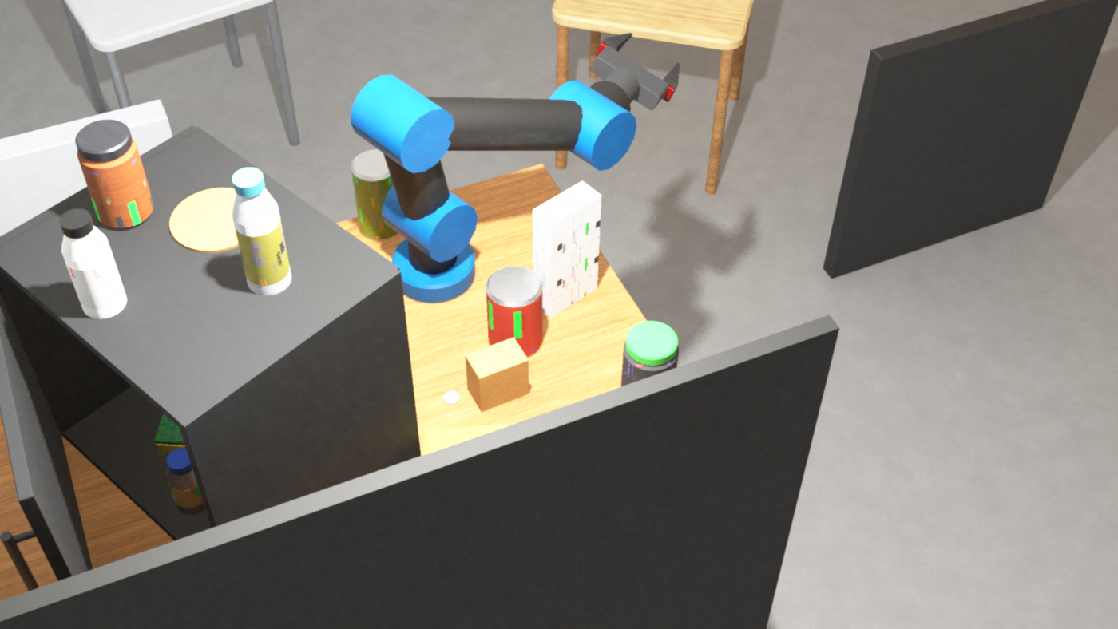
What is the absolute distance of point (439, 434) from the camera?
1.669m

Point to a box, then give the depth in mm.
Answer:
(497, 374), 1700 mm

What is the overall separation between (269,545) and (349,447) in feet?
1.117

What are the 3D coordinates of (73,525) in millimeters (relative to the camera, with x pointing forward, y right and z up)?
(1506, -545, -237)

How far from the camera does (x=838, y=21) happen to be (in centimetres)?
380.2

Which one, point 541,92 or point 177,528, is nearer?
point 177,528

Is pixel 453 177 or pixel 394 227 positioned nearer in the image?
pixel 394 227

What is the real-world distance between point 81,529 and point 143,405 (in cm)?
19.8

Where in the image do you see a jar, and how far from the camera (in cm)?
(113, 173), 142.6 cm

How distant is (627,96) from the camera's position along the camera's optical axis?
1.854 metres

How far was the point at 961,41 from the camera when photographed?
2.712m

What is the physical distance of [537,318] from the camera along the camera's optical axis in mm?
1762

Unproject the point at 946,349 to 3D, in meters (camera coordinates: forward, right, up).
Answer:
(2.966, 0.857, -0.077)

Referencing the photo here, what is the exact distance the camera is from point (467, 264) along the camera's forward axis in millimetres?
1872

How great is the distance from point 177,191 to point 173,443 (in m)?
0.326

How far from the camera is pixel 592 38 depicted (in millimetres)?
3518

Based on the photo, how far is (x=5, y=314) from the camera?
4.895 ft

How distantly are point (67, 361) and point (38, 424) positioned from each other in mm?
170

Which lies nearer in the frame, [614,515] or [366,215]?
[614,515]
